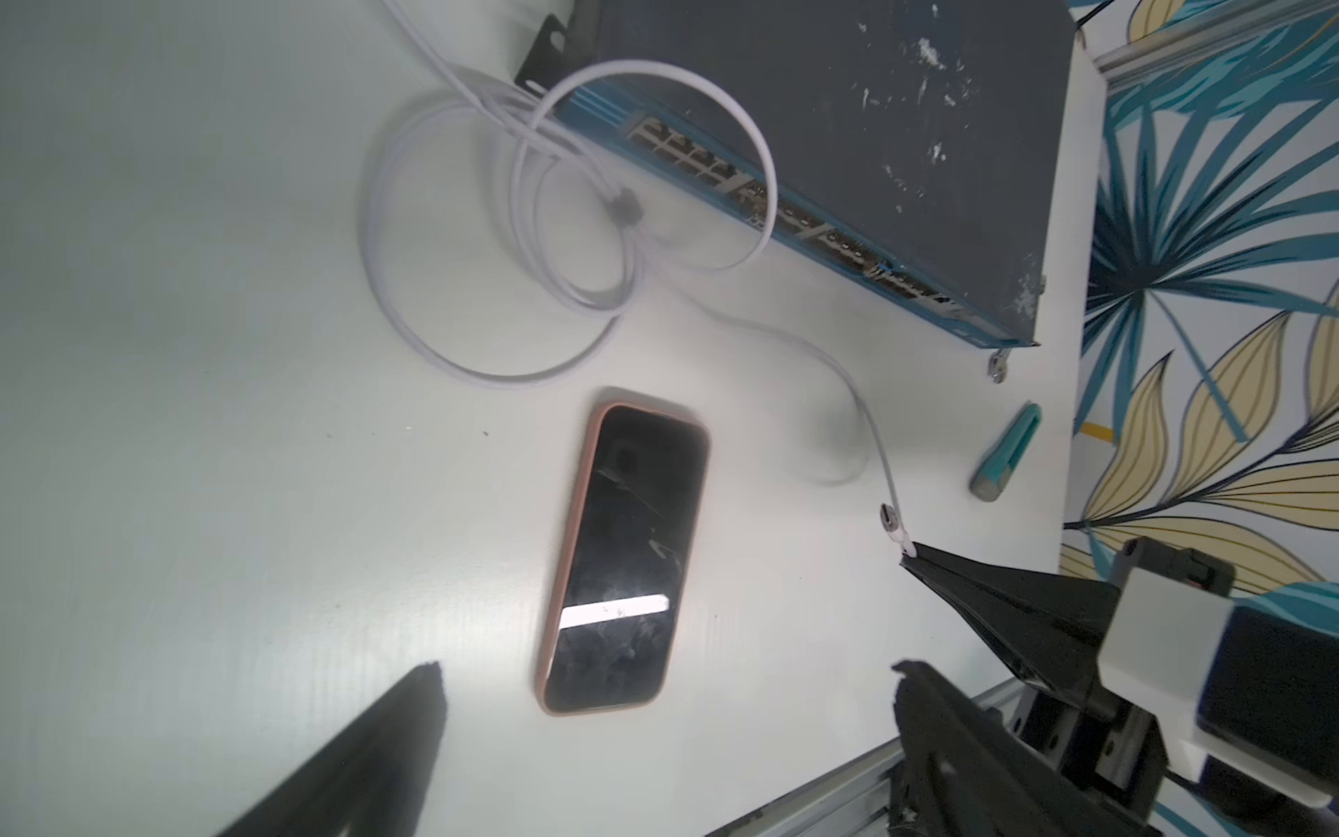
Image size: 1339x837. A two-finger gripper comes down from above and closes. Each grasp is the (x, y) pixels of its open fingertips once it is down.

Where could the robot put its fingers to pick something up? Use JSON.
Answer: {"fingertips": [[669, 149], [716, 74]]}

